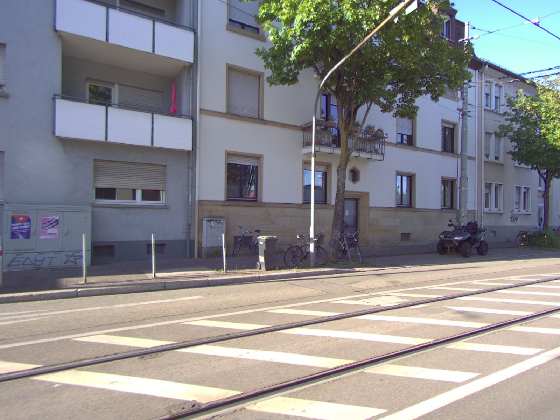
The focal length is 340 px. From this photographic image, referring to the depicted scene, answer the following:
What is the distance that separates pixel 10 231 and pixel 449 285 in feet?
35.5

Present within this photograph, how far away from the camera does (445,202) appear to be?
20.7 meters

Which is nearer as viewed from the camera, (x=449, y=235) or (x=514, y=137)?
(x=449, y=235)

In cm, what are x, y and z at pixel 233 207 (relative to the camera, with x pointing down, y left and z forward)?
(-9, 172, 1264)

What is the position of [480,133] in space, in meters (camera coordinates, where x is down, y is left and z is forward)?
(-4.50, -12.24, 21.61)

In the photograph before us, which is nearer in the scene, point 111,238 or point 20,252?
point 20,252

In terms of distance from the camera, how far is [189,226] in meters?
11.8

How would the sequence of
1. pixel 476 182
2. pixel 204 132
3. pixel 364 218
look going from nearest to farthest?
1. pixel 204 132
2. pixel 364 218
3. pixel 476 182

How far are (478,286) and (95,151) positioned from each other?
10.7 m

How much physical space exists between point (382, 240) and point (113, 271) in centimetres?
1257

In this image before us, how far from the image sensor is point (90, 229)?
1010cm

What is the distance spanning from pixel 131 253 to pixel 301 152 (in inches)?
298

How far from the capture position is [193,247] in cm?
1175

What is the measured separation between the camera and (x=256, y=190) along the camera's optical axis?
13.4m

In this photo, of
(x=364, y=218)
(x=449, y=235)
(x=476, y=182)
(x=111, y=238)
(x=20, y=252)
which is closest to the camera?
(x=20, y=252)

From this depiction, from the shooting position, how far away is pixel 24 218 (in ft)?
28.9

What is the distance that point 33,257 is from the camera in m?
8.87

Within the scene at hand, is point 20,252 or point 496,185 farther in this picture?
point 496,185

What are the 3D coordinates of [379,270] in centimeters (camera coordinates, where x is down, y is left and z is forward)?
(170, -290, 1022)

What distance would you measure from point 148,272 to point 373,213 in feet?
37.5

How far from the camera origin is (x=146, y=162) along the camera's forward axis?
11061 millimetres

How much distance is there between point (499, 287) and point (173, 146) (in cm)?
986

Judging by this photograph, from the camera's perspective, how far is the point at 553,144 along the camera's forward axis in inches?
753
